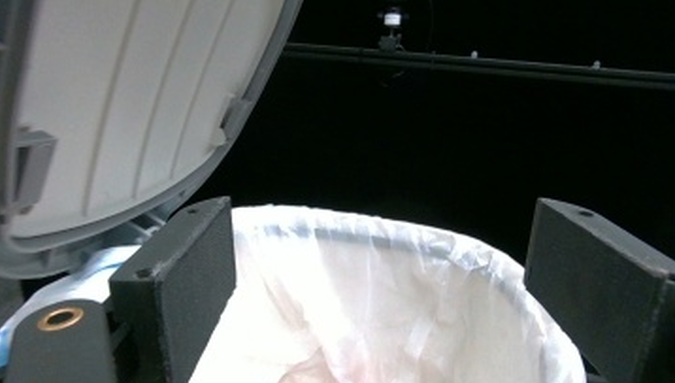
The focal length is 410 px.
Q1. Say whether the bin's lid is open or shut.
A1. The lid is open.

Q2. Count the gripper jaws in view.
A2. There are two gripper jaws in view.

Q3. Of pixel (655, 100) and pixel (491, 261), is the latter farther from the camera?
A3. No

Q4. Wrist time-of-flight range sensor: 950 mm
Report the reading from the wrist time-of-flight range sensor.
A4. The wrist time-of-flight range sensor reads 950 mm.

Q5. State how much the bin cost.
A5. I can't tell the bin's price from the photo.

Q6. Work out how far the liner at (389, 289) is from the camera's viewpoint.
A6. 10.6 inches

